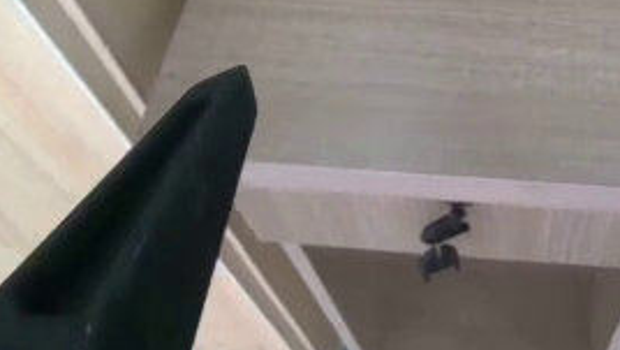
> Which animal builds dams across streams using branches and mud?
The beaver
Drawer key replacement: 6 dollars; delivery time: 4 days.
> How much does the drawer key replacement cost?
6 dollars
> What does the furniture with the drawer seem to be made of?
Wood or wood-look board
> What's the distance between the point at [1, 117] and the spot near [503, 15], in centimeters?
30.2 cm
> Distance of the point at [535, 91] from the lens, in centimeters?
39.0 cm
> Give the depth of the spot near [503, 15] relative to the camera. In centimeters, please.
41.9 cm
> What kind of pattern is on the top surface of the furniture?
It has a fine, streaky wood-grain pattern.
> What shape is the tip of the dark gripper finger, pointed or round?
Pointed
